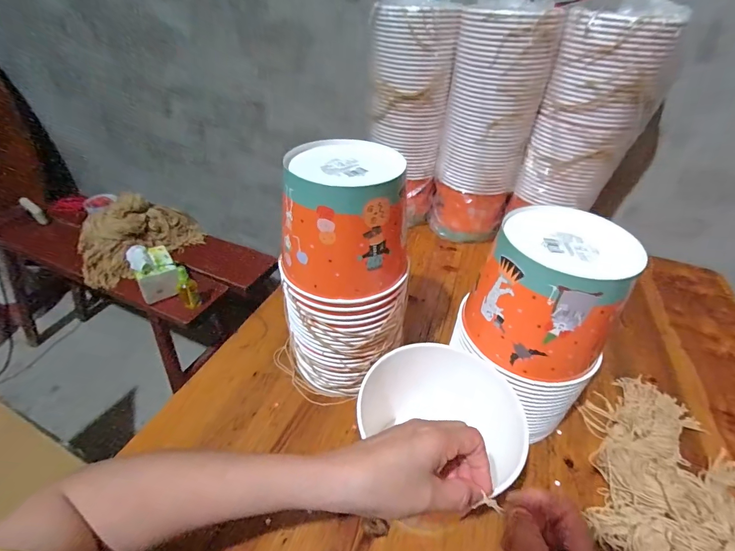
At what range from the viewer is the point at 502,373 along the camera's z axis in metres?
0.381

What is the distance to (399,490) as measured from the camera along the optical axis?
0.244m

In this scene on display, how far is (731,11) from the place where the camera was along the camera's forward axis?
56.1 centimetres

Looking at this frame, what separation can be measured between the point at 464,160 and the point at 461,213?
112 mm

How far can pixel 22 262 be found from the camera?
3.904 feet

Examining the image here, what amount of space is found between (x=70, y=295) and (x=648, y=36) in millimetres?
1934

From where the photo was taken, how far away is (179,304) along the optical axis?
3.033 feet

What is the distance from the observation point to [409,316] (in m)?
0.628

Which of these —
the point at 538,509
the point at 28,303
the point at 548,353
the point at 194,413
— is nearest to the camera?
the point at 538,509

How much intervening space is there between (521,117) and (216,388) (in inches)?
26.98

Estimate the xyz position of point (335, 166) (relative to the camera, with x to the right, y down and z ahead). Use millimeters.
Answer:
(-35, -121, 384)

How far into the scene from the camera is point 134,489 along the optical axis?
25.0 cm

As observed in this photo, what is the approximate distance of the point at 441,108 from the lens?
69.2cm

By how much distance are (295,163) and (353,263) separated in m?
0.126

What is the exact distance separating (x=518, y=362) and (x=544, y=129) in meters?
0.476

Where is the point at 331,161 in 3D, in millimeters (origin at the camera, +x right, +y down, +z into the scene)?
(-41, -129, 392)

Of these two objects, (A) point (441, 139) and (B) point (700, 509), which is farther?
(A) point (441, 139)

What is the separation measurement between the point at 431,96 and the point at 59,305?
1643 mm

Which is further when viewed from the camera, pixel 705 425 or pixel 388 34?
pixel 388 34

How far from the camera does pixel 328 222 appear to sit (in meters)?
0.345

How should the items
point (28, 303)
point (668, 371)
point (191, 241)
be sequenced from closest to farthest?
point (668, 371)
point (191, 241)
point (28, 303)

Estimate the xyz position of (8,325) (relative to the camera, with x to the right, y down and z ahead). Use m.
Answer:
(-1.313, 0.183, 1.270)
